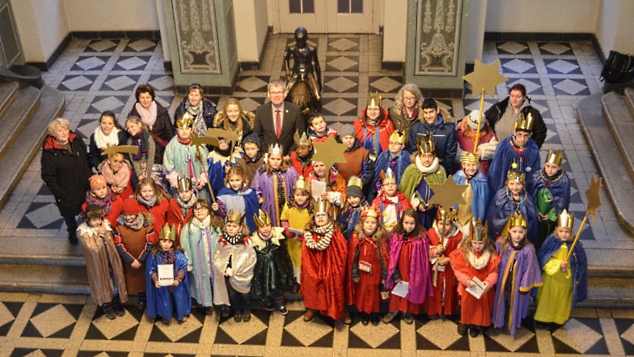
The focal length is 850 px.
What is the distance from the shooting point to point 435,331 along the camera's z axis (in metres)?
8.51

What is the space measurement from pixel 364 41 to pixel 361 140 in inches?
226

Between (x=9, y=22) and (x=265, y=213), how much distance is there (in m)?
7.21

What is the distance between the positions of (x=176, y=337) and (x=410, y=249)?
2.56 metres

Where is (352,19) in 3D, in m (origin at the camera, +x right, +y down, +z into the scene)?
(0.61, -2.75, 14.68)

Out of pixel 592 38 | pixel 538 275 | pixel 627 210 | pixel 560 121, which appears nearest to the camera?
pixel 538 275

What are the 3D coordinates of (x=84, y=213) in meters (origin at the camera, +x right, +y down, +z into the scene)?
(-2.29, 0.35, 8.35)

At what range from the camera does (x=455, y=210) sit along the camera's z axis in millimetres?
8180

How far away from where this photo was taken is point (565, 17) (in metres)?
14.0

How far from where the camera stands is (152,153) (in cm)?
916

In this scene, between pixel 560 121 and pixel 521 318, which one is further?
pixel 560 121

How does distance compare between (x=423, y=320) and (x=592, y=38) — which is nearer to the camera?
(x=423, y=320)

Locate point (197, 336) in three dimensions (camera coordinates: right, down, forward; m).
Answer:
(-1.21, 1.60, 8.60)

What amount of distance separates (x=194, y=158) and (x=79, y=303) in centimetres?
200

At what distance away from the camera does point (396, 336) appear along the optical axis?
8477 millimetres

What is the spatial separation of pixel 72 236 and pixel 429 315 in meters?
4.00

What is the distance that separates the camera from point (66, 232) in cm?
969

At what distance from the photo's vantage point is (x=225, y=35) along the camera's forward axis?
12320 mm

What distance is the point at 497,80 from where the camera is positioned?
8734mm

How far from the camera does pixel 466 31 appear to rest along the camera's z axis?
11883 millimetres

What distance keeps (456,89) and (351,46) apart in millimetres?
2617

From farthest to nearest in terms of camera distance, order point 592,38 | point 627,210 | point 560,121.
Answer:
point 592,38 → point 560,121 → point 627,210
